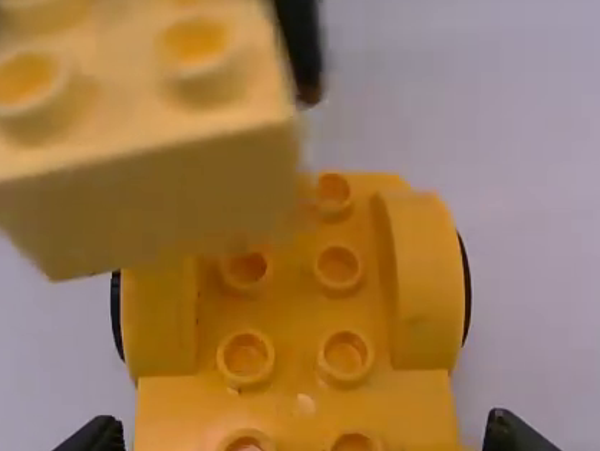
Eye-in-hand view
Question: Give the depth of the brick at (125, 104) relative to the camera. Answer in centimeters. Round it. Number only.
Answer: 5

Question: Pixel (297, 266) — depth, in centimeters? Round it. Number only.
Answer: 9

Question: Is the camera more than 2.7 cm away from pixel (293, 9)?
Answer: yes

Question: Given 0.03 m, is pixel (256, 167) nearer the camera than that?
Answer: no

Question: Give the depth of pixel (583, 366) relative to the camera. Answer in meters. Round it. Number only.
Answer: 0.11

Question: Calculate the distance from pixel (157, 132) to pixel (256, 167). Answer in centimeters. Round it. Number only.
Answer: 1

